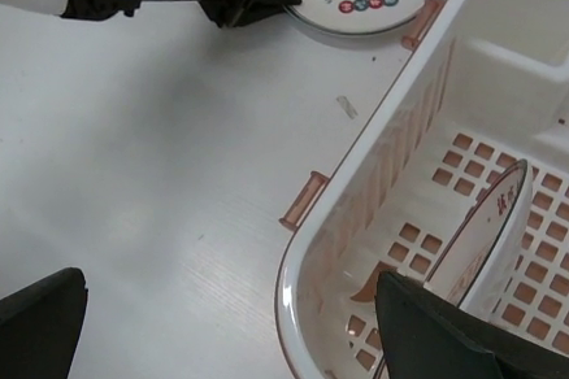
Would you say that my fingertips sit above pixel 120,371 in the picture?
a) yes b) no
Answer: a
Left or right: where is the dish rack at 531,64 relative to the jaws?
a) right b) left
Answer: a
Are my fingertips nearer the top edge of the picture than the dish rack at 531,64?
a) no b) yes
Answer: a
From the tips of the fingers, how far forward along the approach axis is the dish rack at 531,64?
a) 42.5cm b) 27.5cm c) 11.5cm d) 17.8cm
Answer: b
